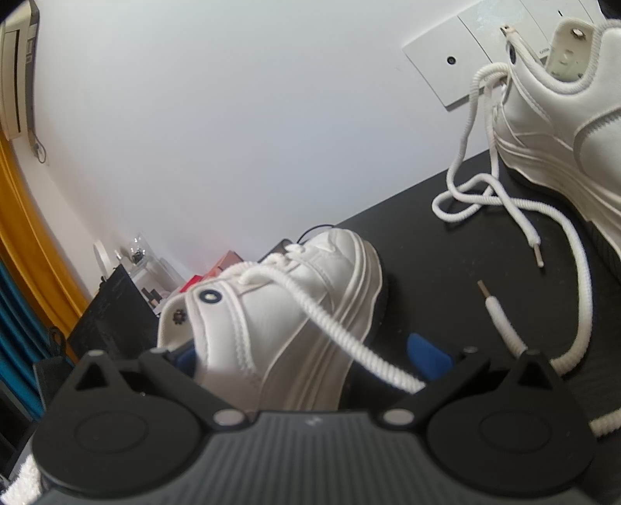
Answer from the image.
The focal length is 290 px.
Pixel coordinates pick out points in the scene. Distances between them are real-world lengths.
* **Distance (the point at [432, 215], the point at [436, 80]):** 165 millimetres
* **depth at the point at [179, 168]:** 566 millimetres
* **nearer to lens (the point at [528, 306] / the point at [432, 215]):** The point at [528, 306]
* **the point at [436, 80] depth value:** 261 millimetres
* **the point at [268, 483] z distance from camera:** 41 millimetres
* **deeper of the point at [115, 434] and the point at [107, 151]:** The point at [107, 151]
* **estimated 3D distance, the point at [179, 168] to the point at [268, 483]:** 651 millimetres
